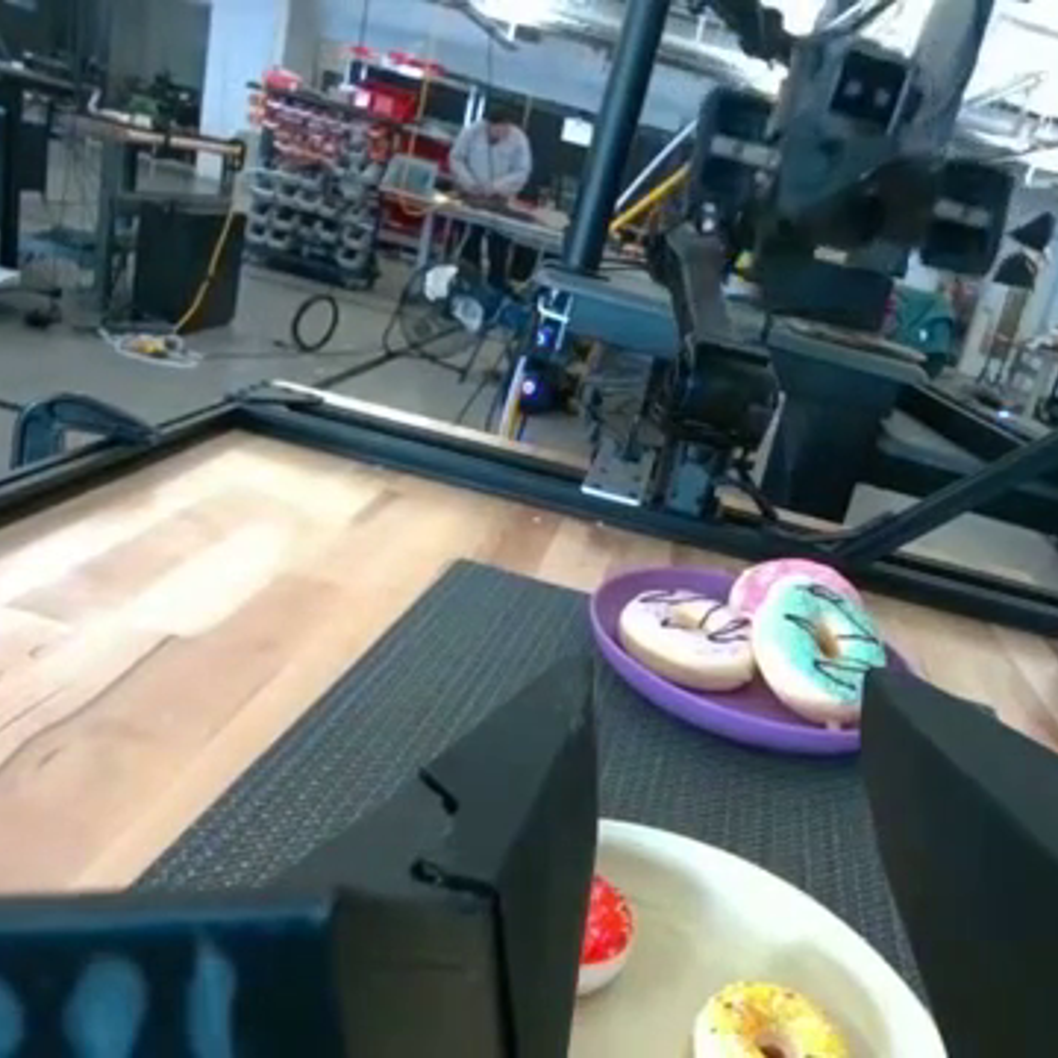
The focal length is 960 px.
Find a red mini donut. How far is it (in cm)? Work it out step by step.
Location: (606, 941)
Opposite edges: (601, 988), (615, 889)
Size in the image = sqrt((615 - 601)^2 + (988 - 889)^2) = 100 px
Physical size ≈ 3.0 cm
Depth = focal length * physical size / size in the image = 960 * 3.0 / 100 = 28.8 cm
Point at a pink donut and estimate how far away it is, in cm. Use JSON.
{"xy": [745, 598], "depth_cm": 53.7}
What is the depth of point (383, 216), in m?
4.408
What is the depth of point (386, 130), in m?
4.187
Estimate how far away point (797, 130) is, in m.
0.522
